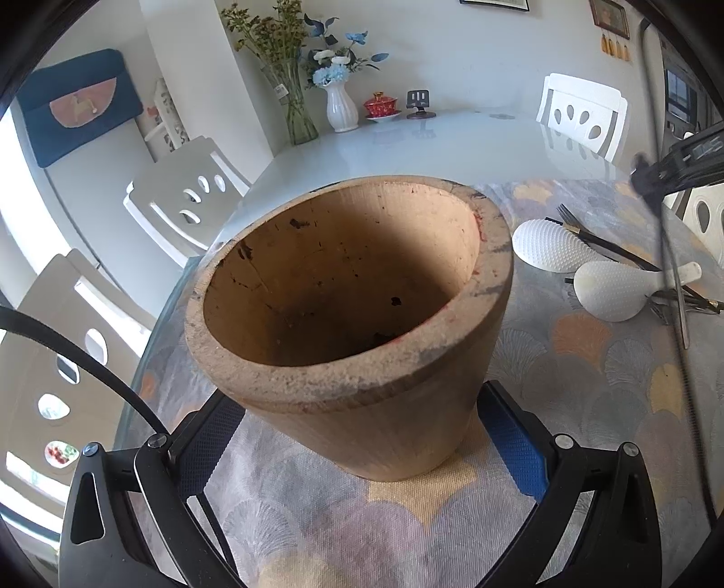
Query: From the camera, how far is the surface at column 438, row 231?
Result: About 3.5 inches.
Query: Tell me the distance from the viewpoint to the surface at column 402, row 177.
Result: About 3.6 inches.
Query: Looking at this photo, what's the depth of the surface at column 535, row 481?
Result: About 2.2 inches.
